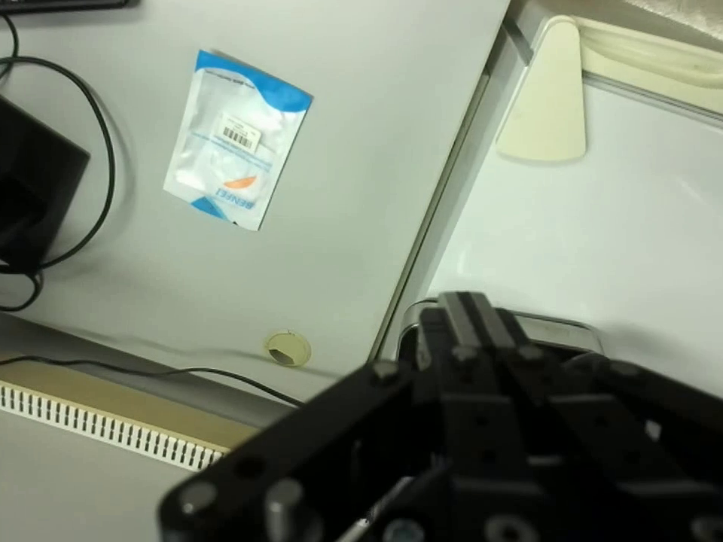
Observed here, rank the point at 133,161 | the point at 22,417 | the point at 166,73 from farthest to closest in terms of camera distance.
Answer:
the point at 22,417 → the point at 133,161 → the point at 166,73

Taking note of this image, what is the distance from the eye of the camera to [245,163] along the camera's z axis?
701 millimetres

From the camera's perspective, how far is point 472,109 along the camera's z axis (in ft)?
2.121

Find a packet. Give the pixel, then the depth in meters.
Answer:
(239,144), 0.689 meters

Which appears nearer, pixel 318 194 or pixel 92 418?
pixel 318 194

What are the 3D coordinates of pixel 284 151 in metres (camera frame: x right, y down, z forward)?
(-0.096, -0.148, 0.686)

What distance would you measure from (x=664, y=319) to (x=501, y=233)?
0.194 meters

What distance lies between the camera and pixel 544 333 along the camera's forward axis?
552mm

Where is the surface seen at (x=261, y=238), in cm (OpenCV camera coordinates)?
(-13.6, -4.5, 75.6)

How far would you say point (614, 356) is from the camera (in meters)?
0.598

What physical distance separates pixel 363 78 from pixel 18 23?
41.5 cm

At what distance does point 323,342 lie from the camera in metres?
0.830

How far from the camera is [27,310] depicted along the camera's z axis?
89.5cm

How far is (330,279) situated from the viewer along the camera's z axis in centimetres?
77.3

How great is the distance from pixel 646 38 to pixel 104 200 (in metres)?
0.677

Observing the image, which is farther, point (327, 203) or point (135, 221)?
point (135, 221)

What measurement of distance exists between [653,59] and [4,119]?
29.50 inches

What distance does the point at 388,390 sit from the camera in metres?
0.114
